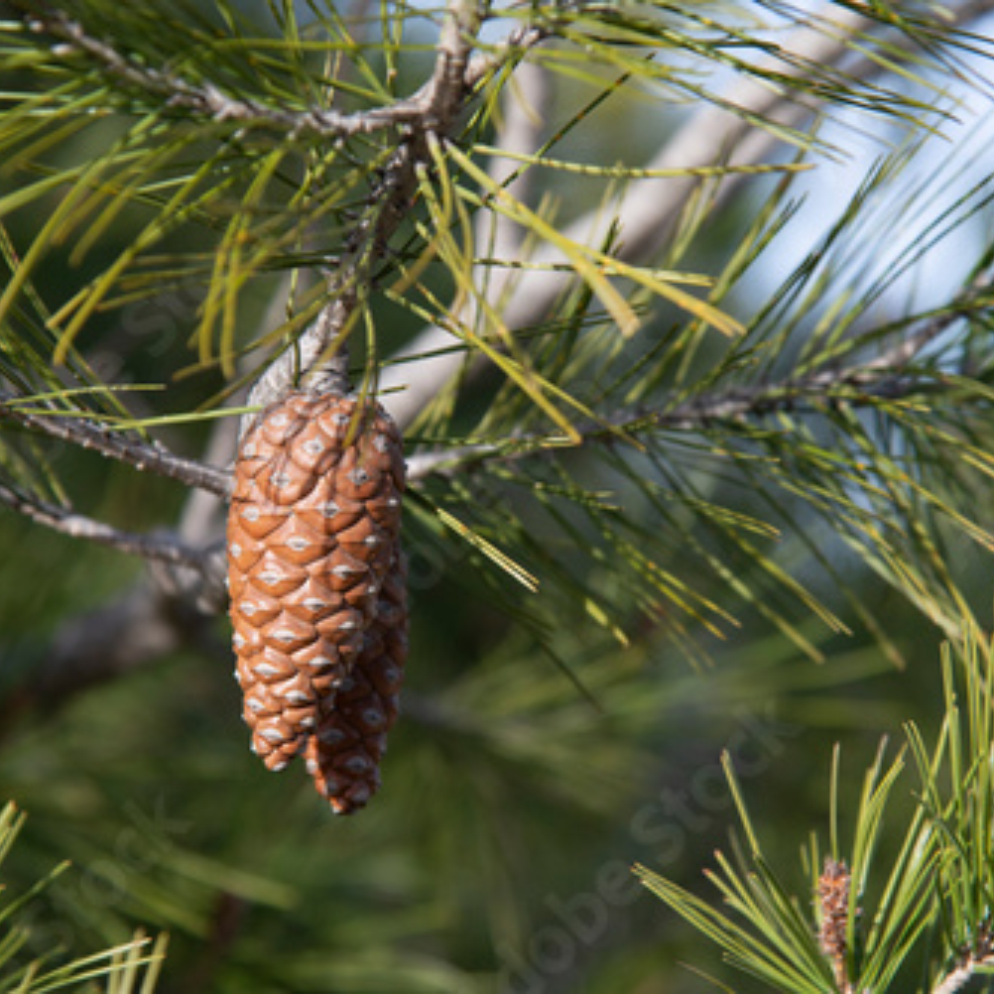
Determine whether the pine cone at (319, 587) is narrower than 2 centimetres. Answer in JSON.
=> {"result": false}
How far do you reckon the pine cone at (319, 587) is from the pine branch at (46, 510), in cm? Answer in JSON.
=> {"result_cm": 10.1}
Guess the length of the pine cone at (319, 587). Use cm. Answer in JSON.
=> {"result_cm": 8.9}
